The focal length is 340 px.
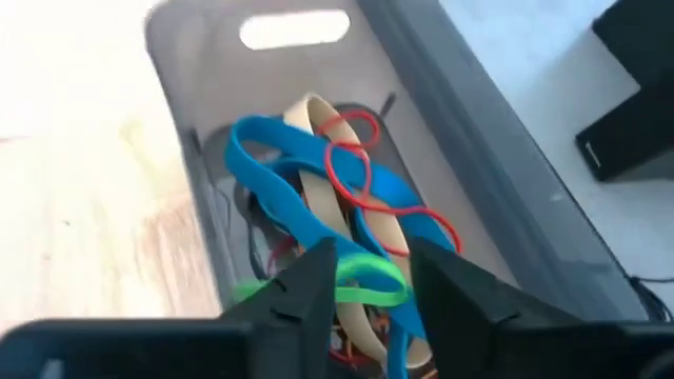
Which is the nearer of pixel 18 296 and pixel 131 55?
pixel 18 296

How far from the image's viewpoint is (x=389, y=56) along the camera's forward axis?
0.854 ft

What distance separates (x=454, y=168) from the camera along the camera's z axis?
213 mm

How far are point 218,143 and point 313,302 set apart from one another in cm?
16.0

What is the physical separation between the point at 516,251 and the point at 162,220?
18.2 centimetres

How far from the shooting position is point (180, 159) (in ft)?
0.638

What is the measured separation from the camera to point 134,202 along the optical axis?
0.179 metres

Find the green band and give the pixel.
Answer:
(363, 276)

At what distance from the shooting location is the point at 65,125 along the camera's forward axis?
0.188 m

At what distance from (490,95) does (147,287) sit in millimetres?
190

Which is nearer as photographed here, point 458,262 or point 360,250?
point 458,262

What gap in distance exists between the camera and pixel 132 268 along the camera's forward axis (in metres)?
0.165

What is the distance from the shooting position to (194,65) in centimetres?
22.3

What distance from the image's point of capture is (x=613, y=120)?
134.7 centimetres

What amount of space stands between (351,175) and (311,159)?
0.88 inches

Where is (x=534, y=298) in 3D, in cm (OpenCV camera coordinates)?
(3.8, 2.1, 6.6)

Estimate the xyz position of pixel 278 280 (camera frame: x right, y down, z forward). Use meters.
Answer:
(-0.013, 0.019, 0.073)

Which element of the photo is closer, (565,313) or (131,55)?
(565,313)
